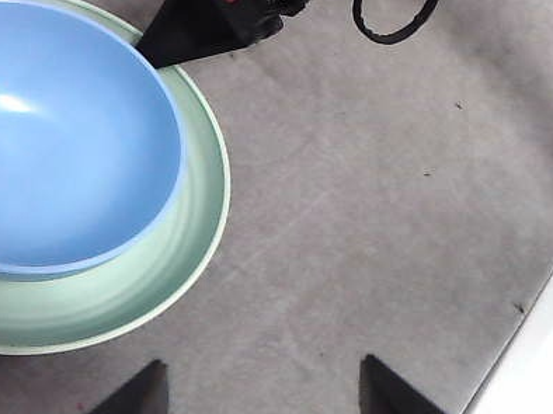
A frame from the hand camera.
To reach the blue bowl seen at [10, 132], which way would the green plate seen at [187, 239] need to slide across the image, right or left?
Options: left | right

left

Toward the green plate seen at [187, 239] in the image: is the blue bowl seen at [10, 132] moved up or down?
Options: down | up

down

